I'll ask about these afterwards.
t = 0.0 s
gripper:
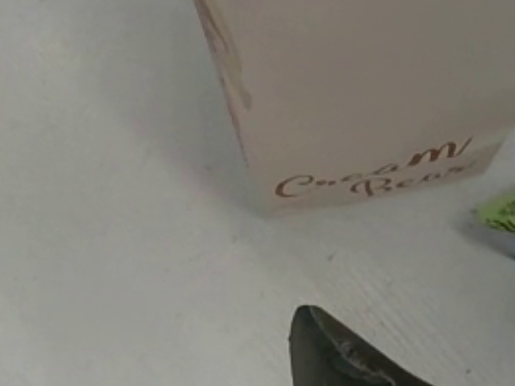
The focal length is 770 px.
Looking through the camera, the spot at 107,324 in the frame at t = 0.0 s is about 0.38 m away.
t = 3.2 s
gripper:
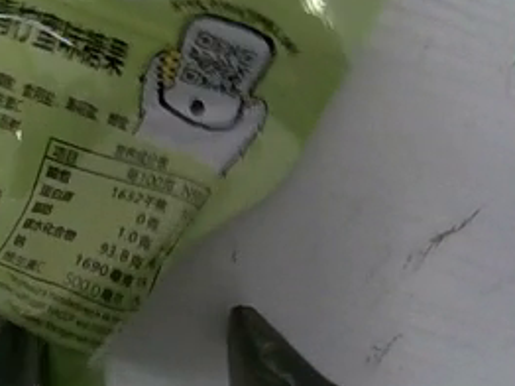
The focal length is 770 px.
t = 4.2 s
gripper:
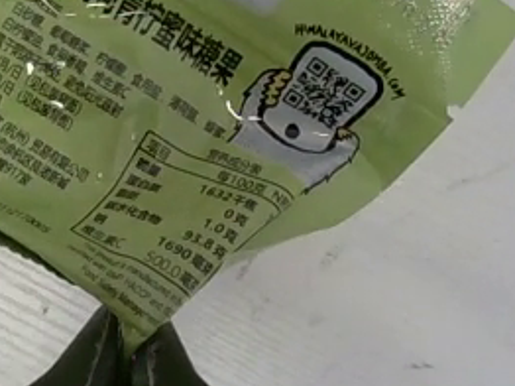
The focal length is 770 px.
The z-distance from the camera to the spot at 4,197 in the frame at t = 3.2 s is 0.11 m.
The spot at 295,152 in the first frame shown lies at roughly 0.31 m from the camera.
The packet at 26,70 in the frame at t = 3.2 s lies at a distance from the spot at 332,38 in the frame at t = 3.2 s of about 0.05 m.
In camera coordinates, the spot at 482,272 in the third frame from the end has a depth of 0.38 m.
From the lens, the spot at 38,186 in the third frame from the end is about 0.41 m away.
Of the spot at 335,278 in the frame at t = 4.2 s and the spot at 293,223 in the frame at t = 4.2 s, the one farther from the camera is the spot at 335,278 in the frame at t = 4.2 s.
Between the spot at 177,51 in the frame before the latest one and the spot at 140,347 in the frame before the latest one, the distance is 0.07 m.
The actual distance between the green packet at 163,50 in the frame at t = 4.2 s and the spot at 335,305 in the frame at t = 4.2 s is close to 0.15 m.
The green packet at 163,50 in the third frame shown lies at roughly 0.11 m from the camera.
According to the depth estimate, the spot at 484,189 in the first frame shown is 0.39 m from the camera.
